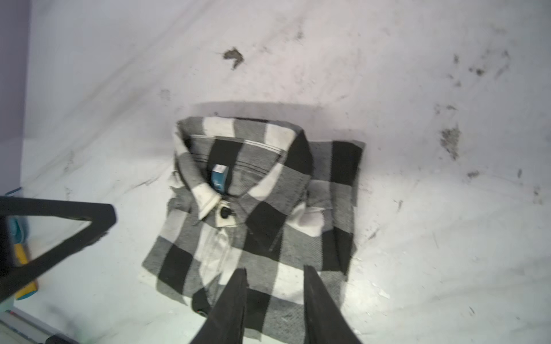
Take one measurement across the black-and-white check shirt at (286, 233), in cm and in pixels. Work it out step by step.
Real size ≈ 22.3 cm
Endpoints: (167, 206), (353, 249)
Size in pixels = √((353 - 167)² + (249 - 206)²) = 191 px
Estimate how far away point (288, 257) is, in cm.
18.0
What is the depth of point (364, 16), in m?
0.21
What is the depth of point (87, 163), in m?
0.35
